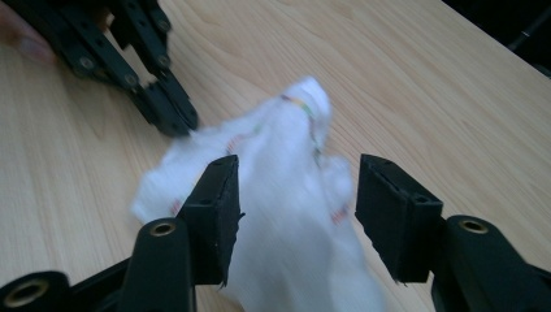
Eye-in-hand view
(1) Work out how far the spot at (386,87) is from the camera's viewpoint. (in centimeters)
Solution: 27.6
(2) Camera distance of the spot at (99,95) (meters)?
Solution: 0.211
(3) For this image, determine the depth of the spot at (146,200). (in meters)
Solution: 0.156
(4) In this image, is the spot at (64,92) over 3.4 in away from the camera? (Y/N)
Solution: Y
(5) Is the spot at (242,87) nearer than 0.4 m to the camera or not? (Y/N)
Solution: Y
